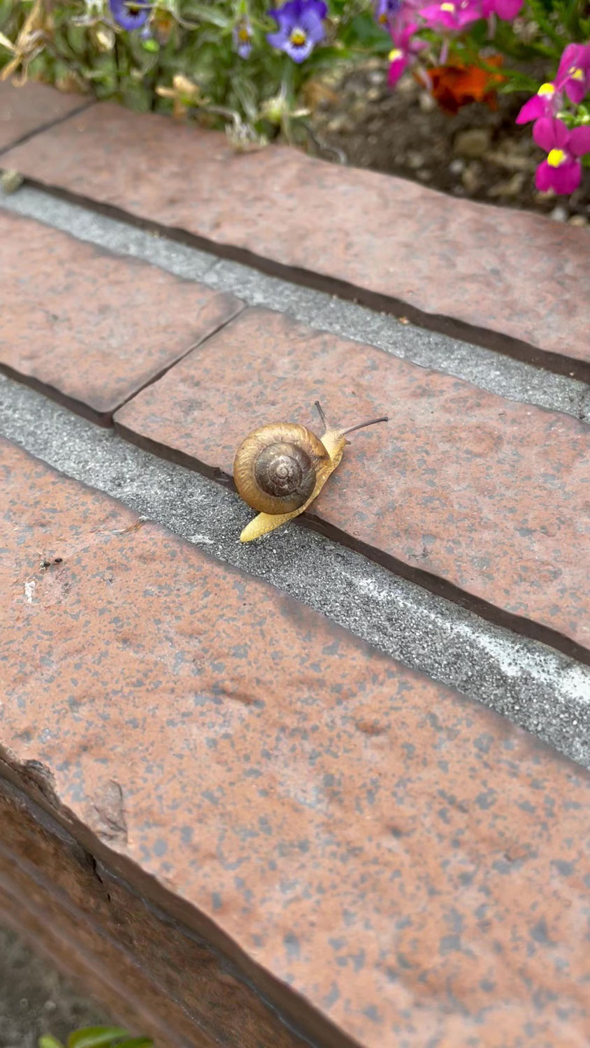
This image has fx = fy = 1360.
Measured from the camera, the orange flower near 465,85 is 72.6cm away.
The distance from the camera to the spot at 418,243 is 60.3cm.
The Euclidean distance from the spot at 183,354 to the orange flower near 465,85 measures 26.6cm.
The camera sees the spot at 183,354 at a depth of 56.8cm.
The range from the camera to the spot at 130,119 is 70.1cm.
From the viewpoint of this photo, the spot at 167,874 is 45.3cm away.
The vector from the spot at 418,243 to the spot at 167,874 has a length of 30.1cm.
